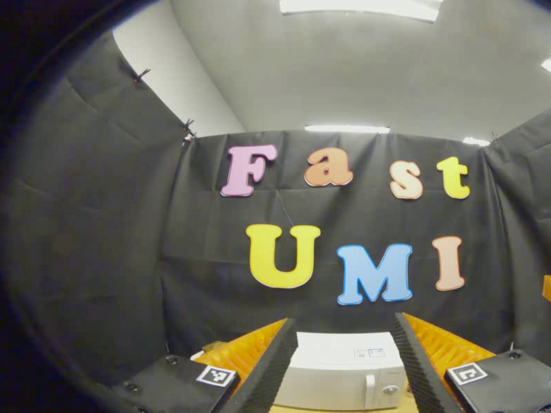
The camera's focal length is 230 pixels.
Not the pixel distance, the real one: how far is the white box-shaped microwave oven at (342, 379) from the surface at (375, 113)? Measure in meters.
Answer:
Approx. 3.398 m
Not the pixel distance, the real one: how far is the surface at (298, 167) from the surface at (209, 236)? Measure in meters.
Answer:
Approx. 0.633 m
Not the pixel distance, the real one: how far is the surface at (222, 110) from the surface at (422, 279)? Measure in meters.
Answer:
Approx. 3.289 m
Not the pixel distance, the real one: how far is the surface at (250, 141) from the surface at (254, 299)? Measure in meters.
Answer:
Approx. 1.029 m
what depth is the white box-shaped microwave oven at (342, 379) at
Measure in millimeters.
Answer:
Approx. 413 mm
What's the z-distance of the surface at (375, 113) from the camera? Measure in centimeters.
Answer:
Approx. 276.0 cm
